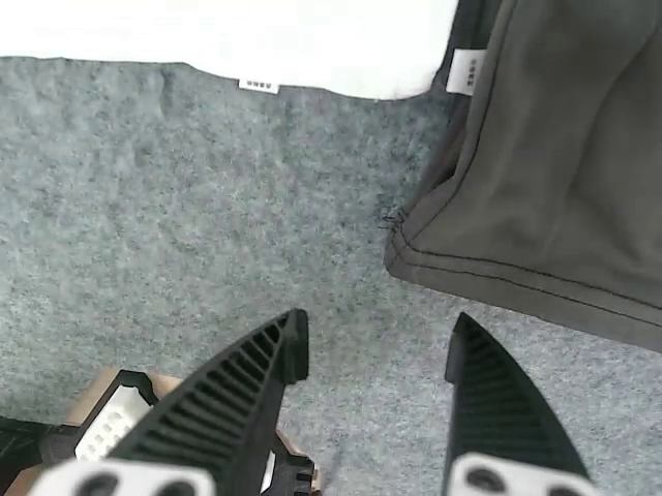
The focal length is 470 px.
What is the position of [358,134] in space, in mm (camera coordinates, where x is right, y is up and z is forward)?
(7, 45, 183)

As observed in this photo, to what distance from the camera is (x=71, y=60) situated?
17.5 cm

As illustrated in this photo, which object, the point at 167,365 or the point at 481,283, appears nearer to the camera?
the point at 481,283

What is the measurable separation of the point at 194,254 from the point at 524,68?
152mm

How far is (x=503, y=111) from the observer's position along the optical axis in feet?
0.465

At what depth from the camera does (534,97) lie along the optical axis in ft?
0.485

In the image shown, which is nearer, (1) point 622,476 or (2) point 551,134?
(2) point 551,134

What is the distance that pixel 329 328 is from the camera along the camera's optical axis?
0.229 meters

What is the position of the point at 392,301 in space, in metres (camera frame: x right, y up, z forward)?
(0.024, -0.025, 0.219)

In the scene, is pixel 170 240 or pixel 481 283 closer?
pixel 481 283

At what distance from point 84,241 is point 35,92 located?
0.065m

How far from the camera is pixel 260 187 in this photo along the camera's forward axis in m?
0.195

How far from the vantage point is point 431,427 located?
0.258m

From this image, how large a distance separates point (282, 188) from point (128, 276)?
88 mm

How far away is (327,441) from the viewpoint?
0.268 metres

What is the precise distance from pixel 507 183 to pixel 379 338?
0.103m

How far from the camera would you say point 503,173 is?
156mm
